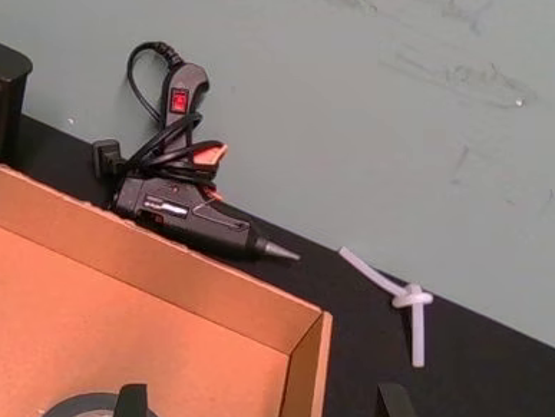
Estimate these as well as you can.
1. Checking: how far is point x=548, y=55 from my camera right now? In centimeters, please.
33.1
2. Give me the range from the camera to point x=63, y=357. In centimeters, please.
26.2
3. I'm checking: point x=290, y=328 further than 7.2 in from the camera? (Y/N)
Y
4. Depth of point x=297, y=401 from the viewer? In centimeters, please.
27.2
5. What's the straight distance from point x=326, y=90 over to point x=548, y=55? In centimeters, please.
12.7
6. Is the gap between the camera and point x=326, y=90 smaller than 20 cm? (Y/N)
N
